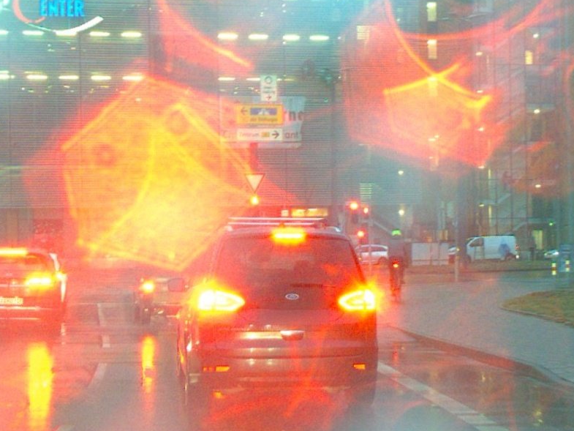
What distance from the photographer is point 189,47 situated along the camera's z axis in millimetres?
40189

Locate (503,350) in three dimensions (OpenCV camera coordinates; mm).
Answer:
(3163, 1883, 17093)

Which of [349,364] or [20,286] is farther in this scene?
[20,286]

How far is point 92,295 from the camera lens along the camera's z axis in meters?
22.8

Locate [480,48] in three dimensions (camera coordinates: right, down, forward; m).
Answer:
(2.81, -2.31, 17.07)

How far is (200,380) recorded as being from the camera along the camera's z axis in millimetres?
10447

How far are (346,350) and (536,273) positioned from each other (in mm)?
7308

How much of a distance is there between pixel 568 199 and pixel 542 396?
9.11ft

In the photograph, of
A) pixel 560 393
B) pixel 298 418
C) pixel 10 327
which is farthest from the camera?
pixel 10 327

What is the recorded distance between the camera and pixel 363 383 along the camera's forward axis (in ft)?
34.6

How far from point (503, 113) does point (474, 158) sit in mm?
748

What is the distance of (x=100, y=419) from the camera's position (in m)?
10.5

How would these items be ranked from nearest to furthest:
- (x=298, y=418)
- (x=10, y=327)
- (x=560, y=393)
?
(x=298, y=418) → (x=560, y=393) → (x=10, y=327)

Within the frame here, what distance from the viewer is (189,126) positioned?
4048cm

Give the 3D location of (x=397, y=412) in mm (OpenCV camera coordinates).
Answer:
(995, 1691, 10591)

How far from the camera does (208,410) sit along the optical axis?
34.4 ft

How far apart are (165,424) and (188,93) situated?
3045cm

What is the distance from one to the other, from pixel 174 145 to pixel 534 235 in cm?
2464

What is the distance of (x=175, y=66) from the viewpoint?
40.2 metres

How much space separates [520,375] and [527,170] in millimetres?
2855

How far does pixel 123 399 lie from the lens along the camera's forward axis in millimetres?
10365

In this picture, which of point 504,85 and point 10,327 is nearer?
point 504,85

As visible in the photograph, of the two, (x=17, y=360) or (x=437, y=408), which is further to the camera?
(x=17, y=360)
